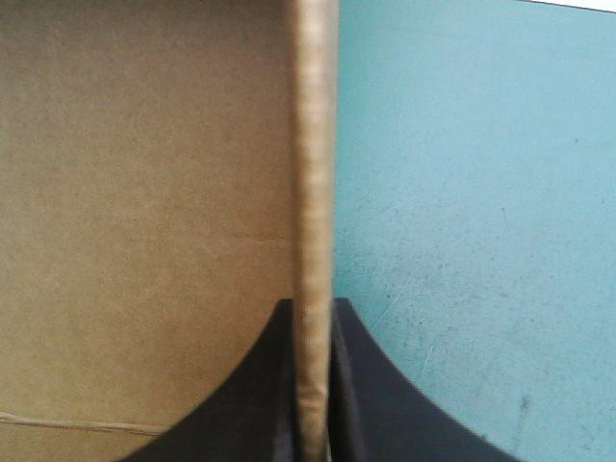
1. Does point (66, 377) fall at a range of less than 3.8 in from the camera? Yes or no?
No.
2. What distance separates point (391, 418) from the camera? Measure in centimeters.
7.0 cm.
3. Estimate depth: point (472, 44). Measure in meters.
0.452 m.
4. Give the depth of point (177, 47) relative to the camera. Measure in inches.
6.6 in.
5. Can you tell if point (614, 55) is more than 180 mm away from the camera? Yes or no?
Yes.
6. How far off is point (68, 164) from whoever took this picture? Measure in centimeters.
17.6 cm.
